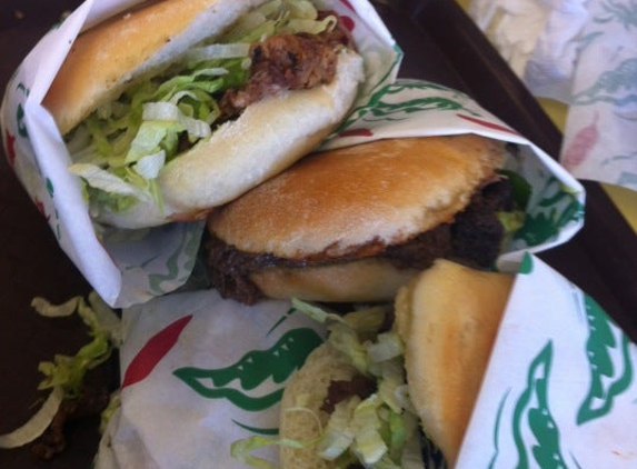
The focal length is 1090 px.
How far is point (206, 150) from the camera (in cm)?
37.1
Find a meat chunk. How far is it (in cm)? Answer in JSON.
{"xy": [414, 252], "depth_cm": 37.2}
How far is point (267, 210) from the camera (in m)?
0.380
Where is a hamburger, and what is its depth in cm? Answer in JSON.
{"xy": [362, 219], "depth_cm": 36.6}
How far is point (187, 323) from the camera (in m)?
0.402
